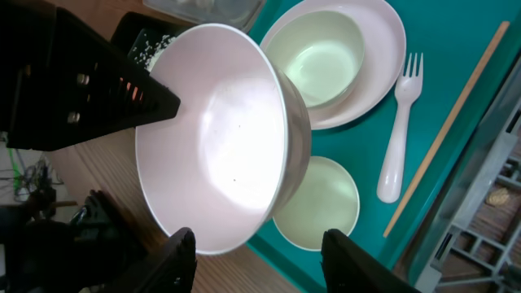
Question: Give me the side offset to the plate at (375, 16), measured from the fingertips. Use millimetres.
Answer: 133 mm right

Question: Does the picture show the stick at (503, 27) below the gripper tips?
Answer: no

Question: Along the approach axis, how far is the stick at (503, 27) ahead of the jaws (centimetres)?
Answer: about 20.9 cm

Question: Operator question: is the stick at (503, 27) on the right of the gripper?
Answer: yes

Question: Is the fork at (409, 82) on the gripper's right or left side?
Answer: right

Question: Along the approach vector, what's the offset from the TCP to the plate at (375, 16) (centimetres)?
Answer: about 26.2 cm

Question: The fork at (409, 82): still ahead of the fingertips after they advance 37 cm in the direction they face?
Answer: no

